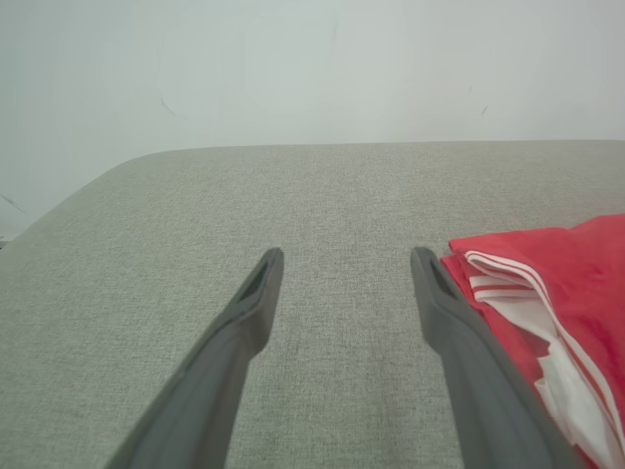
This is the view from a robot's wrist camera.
Q: How far is the surface at x=68, y=222 from me, looking through this camera (meters)? Return JSON.
A: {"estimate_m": 0.334}
Q: Camera-wise, the surface at x=94, y=258 or the surface at x=372, y=48, which is closer? Return JSON.
A: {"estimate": "surface at x=94, y=258"}
Q: How far is the surface at x=599, y=88 from where the picture was taken (meters)? Return JSON.
A: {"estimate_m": 0.523}
Q: Estimate depth: the surface at x=43, y=259. [meters] Return JSON.
A: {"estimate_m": 0.283}
Q: How long would a straight line from the surface at x=68, y=222 to the surface at x=43, y=259 be (meters)? Return JSON.
A: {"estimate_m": 0.063}
